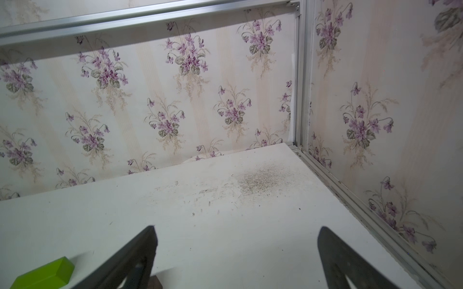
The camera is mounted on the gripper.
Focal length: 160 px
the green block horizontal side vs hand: left
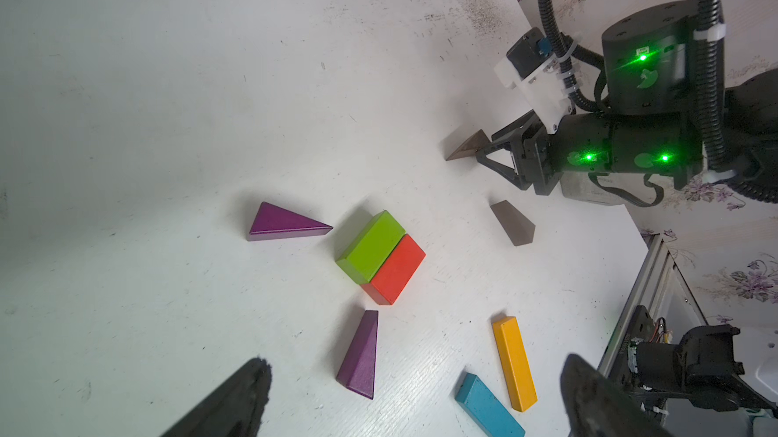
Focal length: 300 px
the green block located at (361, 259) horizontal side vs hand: left
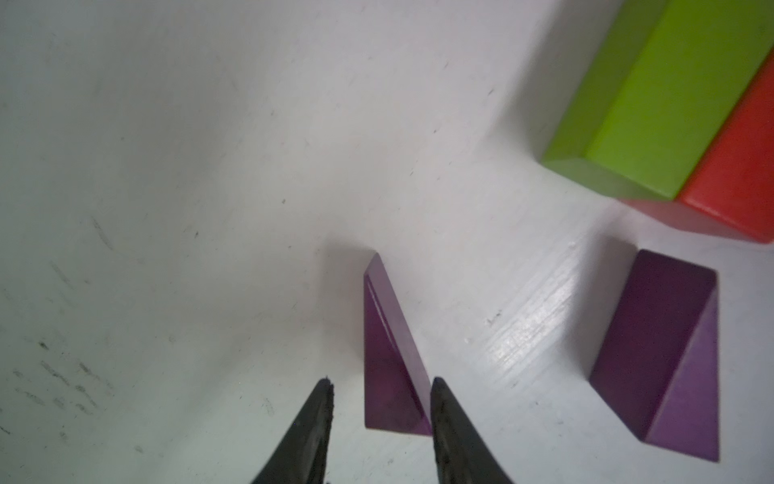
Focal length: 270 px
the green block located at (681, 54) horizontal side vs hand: right
